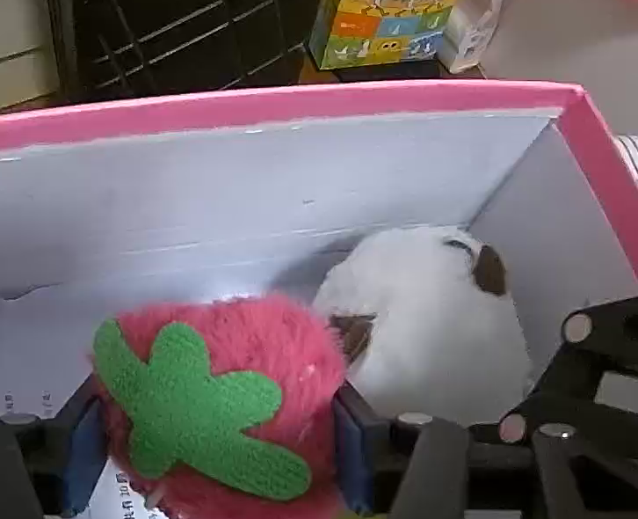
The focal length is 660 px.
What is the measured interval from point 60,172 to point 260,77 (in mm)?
792

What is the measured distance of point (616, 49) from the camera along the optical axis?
0.980 metres

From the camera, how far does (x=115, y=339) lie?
0.142 metres

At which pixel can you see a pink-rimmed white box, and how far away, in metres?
(204, 101), 0.149 metres

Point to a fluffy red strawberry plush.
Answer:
[213,413]

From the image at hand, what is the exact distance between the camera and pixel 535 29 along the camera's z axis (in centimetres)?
113.7

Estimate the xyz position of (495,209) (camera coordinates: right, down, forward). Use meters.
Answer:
(0.063, -0.017, 0.227)

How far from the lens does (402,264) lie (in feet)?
0.604

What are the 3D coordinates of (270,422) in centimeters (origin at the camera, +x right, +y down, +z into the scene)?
(-0.9, 3.3, 13.2)

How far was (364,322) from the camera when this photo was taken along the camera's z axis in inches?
7.04

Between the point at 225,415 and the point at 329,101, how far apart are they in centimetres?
8.0

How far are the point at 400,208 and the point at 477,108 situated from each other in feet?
0.156

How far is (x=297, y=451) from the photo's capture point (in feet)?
0.435

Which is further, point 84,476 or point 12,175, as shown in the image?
point 12,175

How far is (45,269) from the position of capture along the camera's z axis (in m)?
0.190

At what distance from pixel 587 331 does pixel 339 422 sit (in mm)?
63

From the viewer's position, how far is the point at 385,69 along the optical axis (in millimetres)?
1231

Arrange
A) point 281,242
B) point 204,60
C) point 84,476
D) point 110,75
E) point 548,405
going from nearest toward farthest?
point 84,476
point 548,405
point 281,242
point 110,75
point 204,60

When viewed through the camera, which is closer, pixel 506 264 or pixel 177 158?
pixel 177 158
